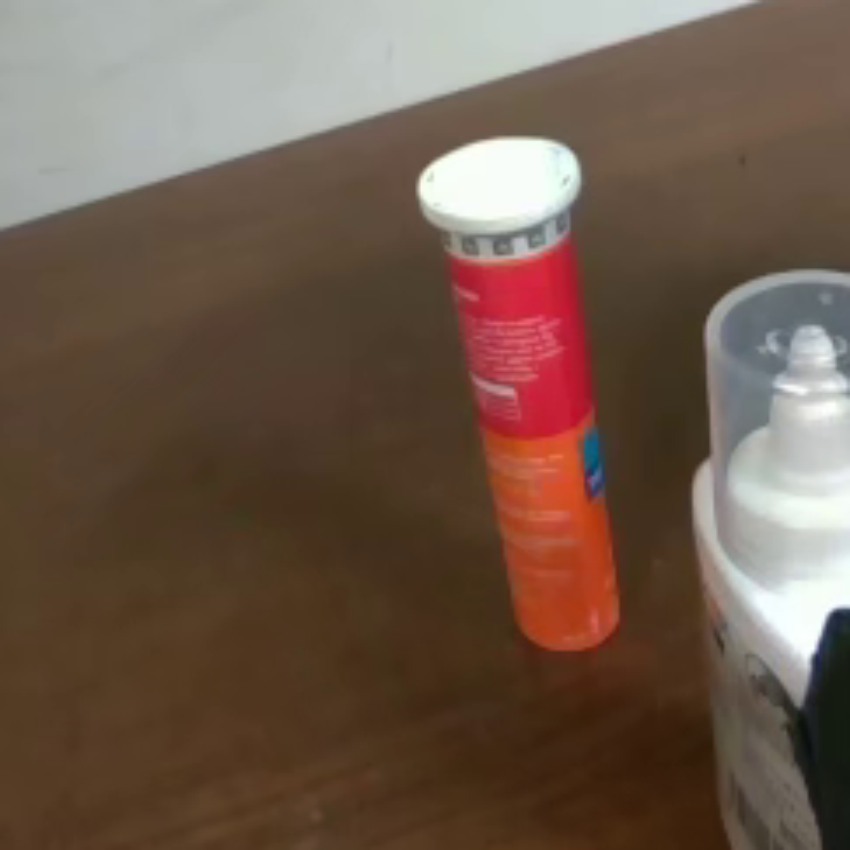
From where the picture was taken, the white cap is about 241 mm away.
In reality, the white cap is 34 mm wide.
